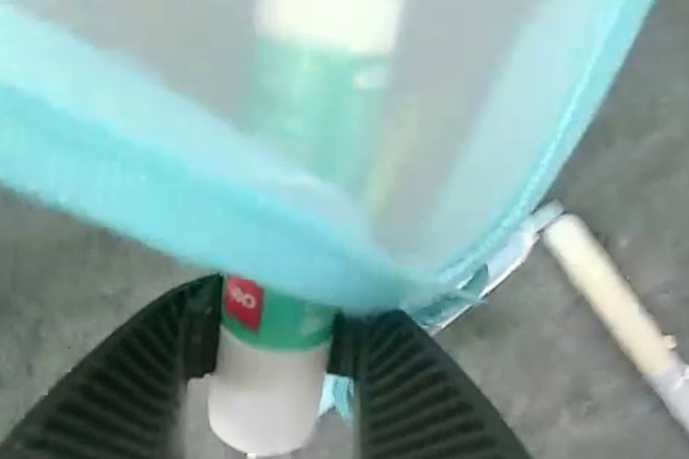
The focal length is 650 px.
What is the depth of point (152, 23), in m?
0.198
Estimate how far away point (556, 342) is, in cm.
24.0
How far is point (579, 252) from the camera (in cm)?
22.4
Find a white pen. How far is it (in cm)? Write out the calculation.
Location: (571, 243)
Edge pixels: (634, 362), (666, 339)
Apparent size = √((666 - 634)² + (362 - 339)²) = 39 px
Physical size ≈ 1.4 cm
Distance from the camera = focal length × physical size / apparent size = 650 × 1.4 / 39 = 23.3 cm
